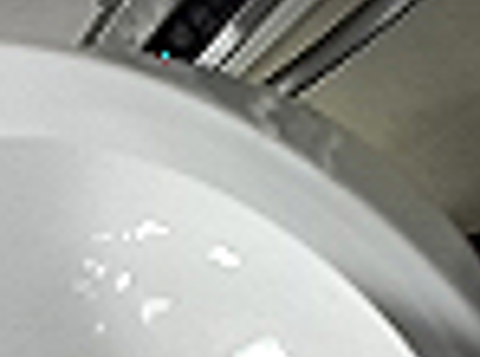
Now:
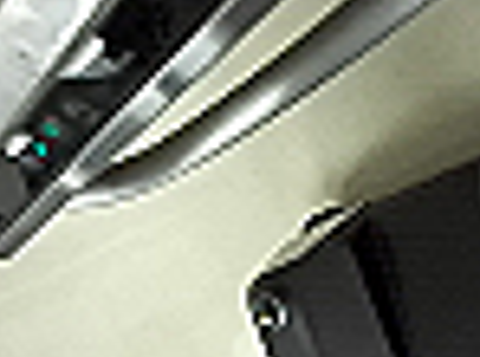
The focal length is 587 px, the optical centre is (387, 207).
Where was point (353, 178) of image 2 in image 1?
hidden
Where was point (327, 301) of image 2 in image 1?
hidden
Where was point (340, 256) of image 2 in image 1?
hidden
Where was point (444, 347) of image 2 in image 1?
out of view
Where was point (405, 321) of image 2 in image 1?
out of view
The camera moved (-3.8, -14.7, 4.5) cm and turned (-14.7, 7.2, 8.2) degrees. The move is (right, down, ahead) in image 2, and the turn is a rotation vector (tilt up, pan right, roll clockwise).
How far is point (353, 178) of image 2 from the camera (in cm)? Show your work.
Same point in image 1: hidden, so can't triangulate
Estimated depth ~ 103.0 cm
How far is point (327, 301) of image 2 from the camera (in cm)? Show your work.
Same point in image 1: hidden, so can't triangulate
Estimated depth ~ 79.3 cm
